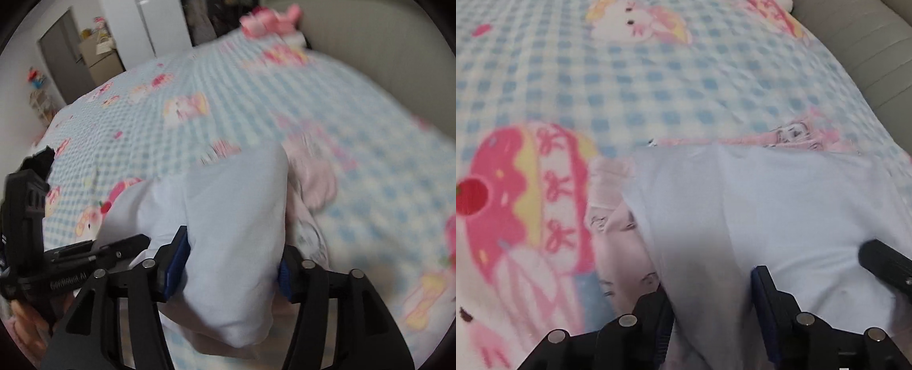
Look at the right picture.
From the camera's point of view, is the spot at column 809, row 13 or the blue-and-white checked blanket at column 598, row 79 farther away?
Farther: the spot at column 809, row 13
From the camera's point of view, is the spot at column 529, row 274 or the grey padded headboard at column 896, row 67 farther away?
Farther: the grey padded headboard at column 896, row 67
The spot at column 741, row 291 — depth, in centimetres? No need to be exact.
Estimated at 10 centimetres.
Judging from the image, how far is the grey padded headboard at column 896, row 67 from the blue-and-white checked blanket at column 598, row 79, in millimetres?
Approximately 555 millimetres.
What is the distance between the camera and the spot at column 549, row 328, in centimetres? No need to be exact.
Roughly 11 centimetres.
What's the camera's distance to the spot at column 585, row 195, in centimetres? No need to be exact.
It's 16 centimetres away.
